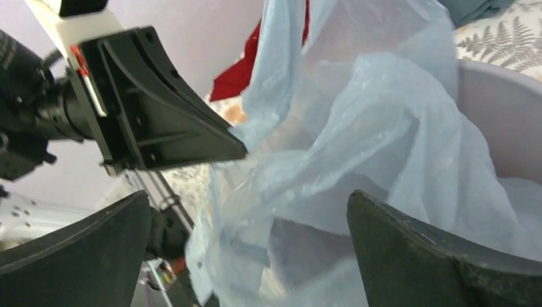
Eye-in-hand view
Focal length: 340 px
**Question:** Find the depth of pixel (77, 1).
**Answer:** About 8.5 inches.

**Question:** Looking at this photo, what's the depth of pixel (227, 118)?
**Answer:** About 31.3 inches.

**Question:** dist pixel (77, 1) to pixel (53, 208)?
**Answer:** About 17.0 inches.

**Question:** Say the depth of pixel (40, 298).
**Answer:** About 2.7 inches.

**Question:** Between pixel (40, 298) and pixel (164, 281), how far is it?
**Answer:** About 26.9 inches.

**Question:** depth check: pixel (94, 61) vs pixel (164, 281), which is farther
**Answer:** Pixel (164, 281).

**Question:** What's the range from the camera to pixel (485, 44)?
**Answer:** About 22.1 inches.

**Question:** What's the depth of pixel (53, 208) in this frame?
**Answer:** About 21.0 inches.

